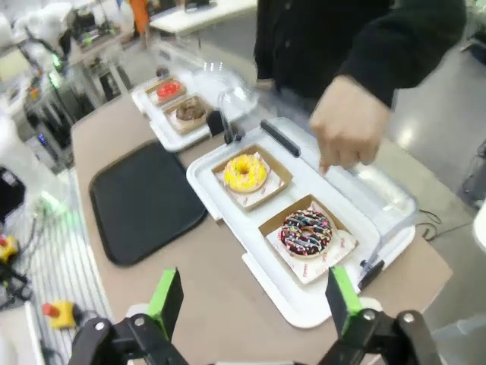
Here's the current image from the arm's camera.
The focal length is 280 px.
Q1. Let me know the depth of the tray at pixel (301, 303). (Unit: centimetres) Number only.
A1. 40.3

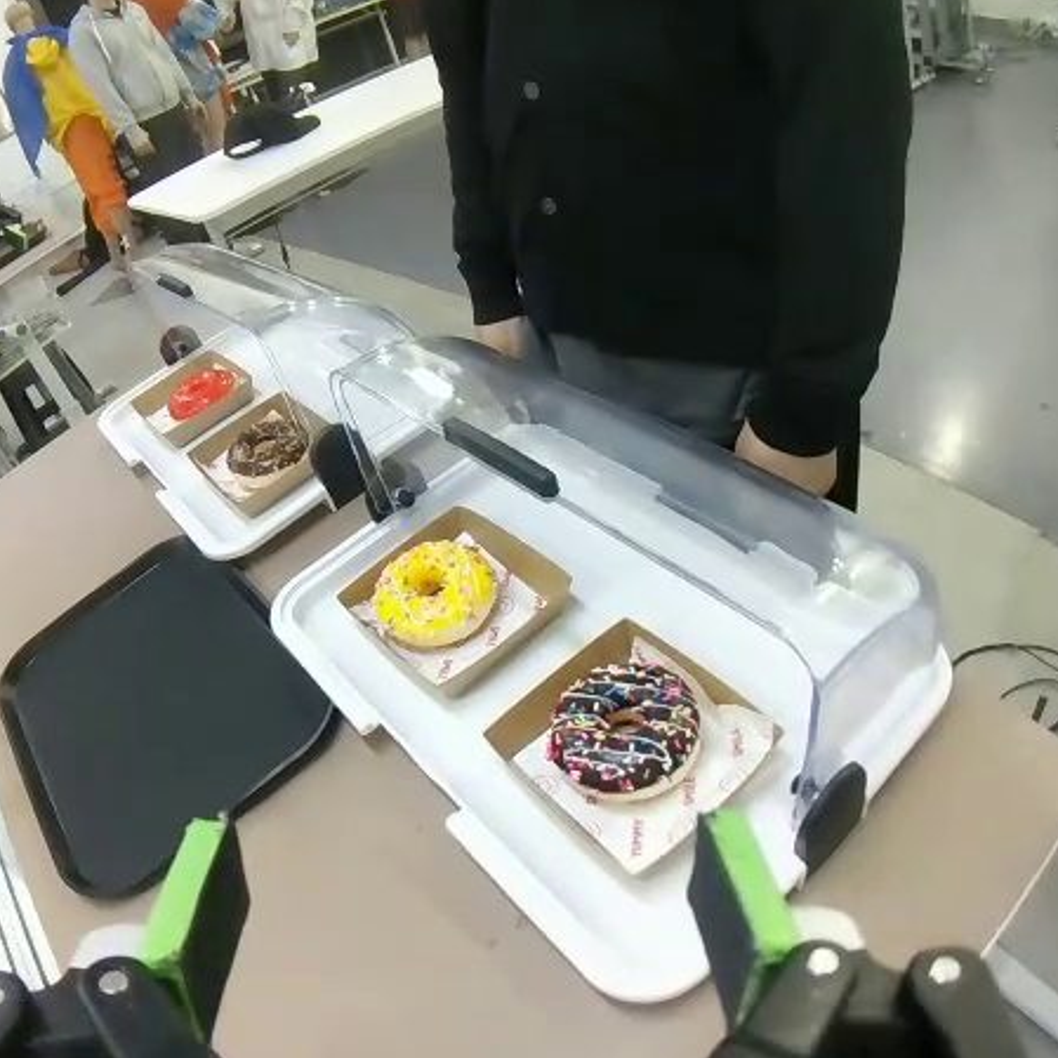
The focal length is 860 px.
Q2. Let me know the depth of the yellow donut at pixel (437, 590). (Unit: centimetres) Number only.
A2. 61.6

